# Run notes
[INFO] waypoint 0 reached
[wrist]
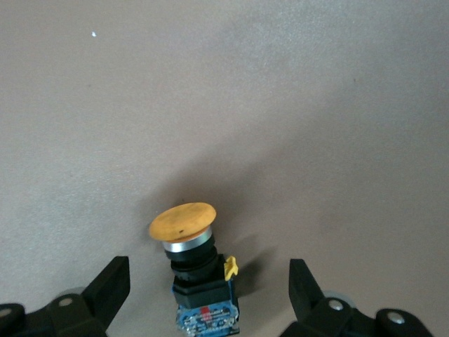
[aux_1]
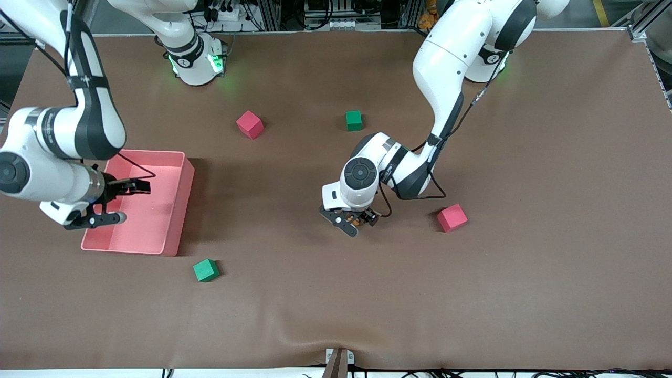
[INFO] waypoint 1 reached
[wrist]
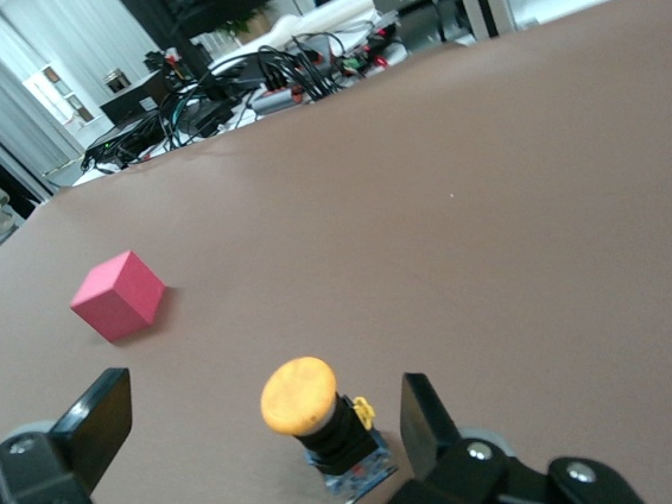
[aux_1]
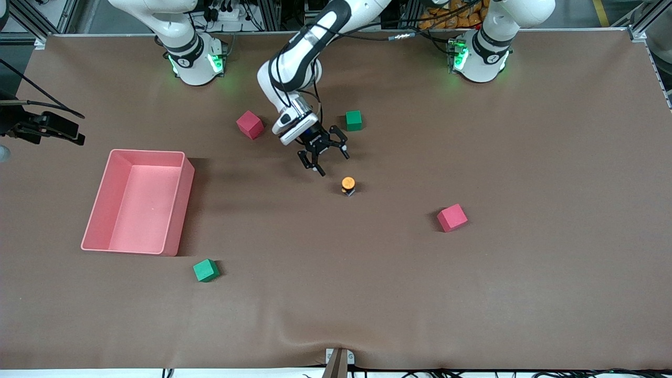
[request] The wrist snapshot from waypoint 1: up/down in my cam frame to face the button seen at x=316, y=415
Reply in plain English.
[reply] Down.
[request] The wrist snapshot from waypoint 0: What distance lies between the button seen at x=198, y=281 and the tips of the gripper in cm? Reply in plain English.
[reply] 1.1cm in a straight line.
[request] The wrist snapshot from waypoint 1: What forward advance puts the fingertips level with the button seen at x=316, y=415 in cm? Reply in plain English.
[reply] 2.6cm.
